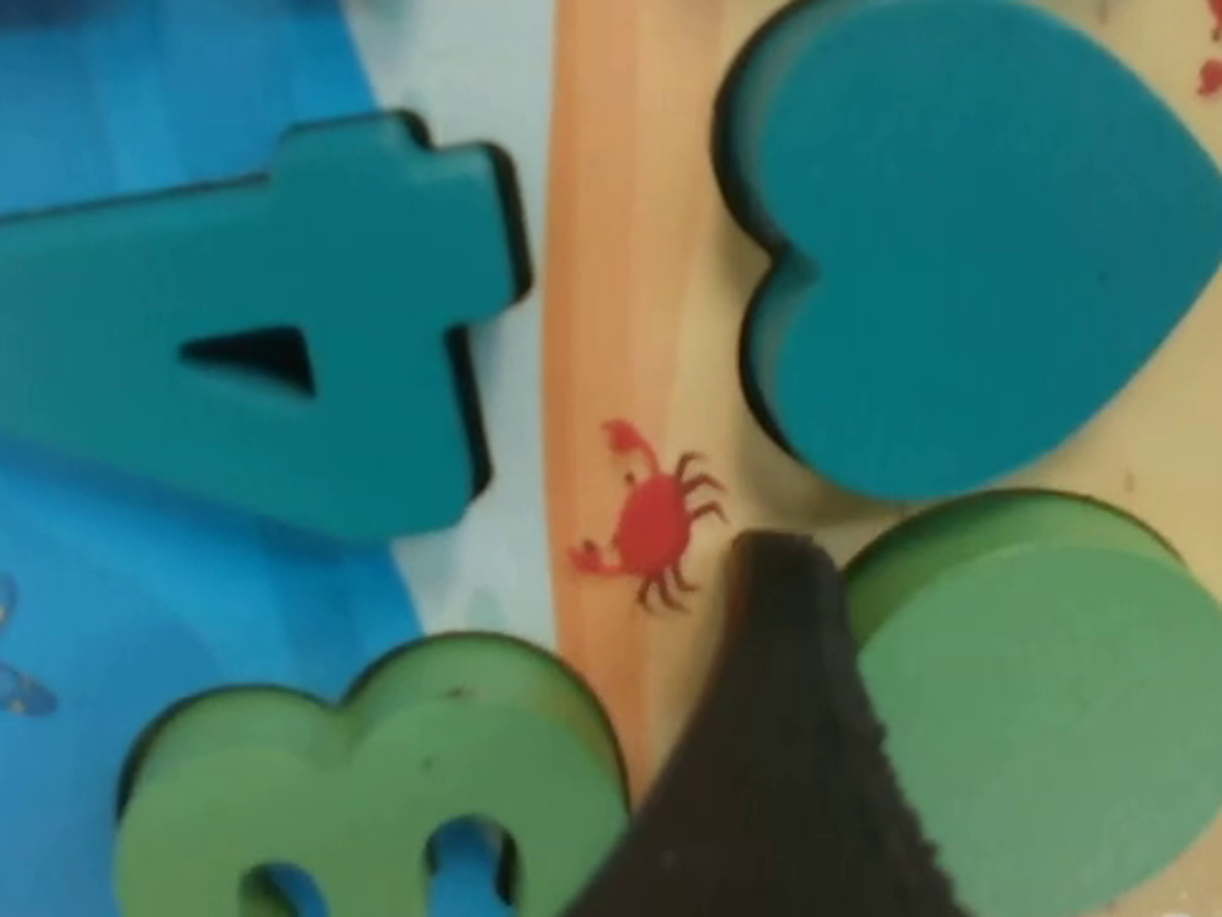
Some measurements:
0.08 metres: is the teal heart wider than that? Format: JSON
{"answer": false}
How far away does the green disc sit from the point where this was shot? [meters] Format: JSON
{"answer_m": 0.123}
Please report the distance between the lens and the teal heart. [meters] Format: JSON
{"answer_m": 0.109}
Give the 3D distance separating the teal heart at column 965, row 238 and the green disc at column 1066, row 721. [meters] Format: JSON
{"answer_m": 0.041}
